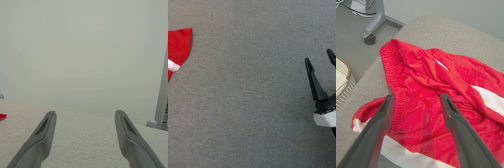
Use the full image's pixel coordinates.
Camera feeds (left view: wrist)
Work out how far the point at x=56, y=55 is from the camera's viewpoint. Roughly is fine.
70 centimetres.
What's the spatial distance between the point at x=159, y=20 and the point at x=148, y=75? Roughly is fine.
18 centimetres.
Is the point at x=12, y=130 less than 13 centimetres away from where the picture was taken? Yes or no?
No.
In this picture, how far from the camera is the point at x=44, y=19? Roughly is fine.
68 centimetres.
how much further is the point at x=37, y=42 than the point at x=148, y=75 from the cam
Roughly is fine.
19 centimetres.
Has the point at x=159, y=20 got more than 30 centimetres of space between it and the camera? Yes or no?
Yes.
